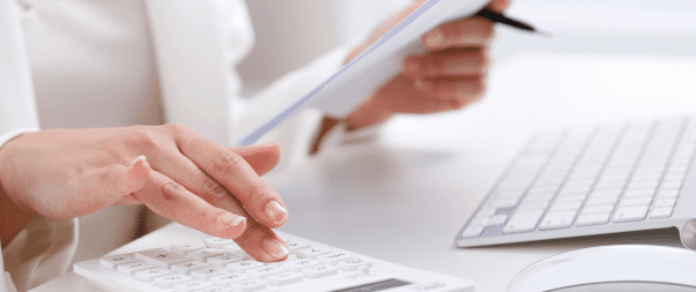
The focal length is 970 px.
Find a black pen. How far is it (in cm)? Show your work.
Position in the image: (505, 20)
Opposite edges: (478, 12), (548, 35)
Size in pixels = sqrt((548 - 478)^2 + (35 - 12)^2) = 74 px
Physical size ≈ 5.5 cm
Distance = focal length * physical size / size in pixels = 970 * 5.5 / 74 = 72.1 cm
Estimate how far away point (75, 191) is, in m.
0.489
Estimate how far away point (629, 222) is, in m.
0.492
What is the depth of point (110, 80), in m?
0.771
